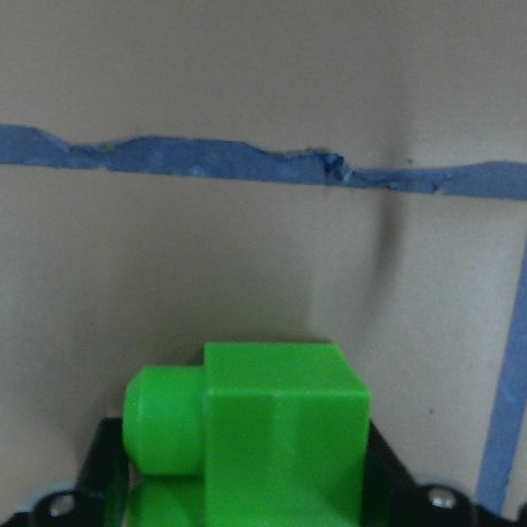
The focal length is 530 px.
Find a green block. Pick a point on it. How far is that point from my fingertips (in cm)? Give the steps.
Where the fingertips would meet: pixel (234, 446), depth ≈ 16.0 cm
Green block: pixel (265, 425), depth ≈ 12.0 cm
Ahead = object depth − fingertip depth = 12.0 − 16.0 = -4.0 cm
Right of the fingertips ≈ 0.4 cm
Down from the fingertips ≈ -2.0 cm
Total distance = √(ahead² + right² + down²) = √((-4.0)² + 0.4² + (-2.0)²) = 4.5 cm
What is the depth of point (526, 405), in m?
0.162
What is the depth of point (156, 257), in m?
0.149
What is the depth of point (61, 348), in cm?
15.4
